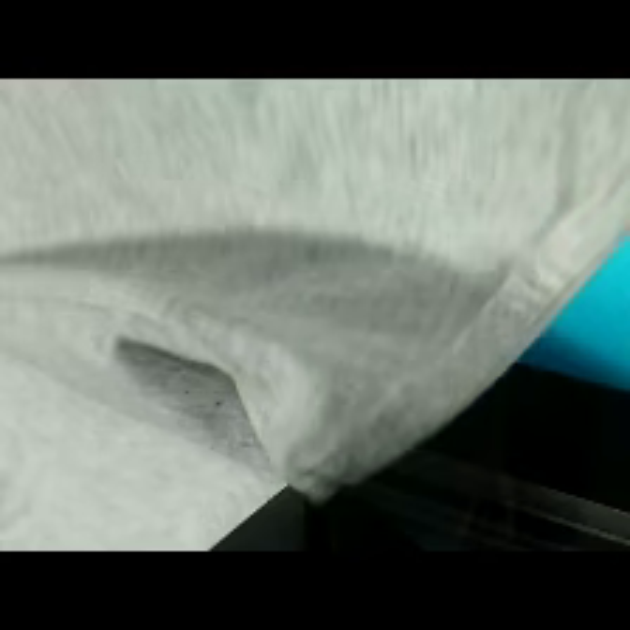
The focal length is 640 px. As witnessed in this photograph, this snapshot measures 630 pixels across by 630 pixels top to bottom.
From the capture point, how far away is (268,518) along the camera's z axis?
0.500 ft

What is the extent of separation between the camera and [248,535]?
14.2 centimetres
